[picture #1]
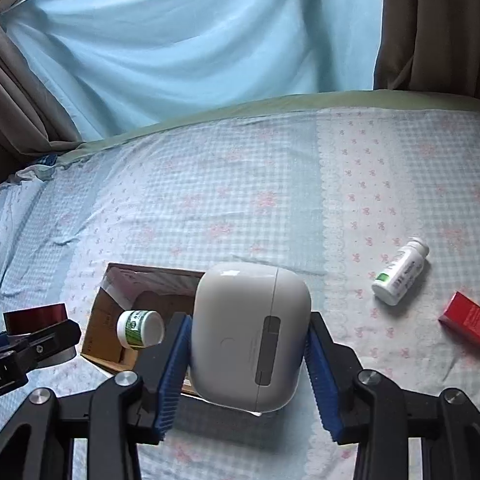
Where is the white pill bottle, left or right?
right

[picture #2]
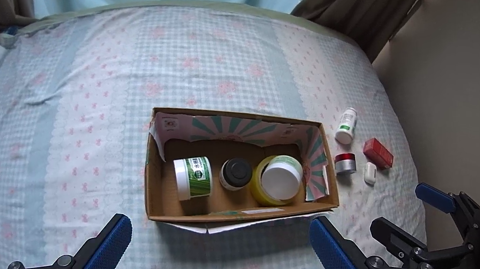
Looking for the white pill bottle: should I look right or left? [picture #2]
right

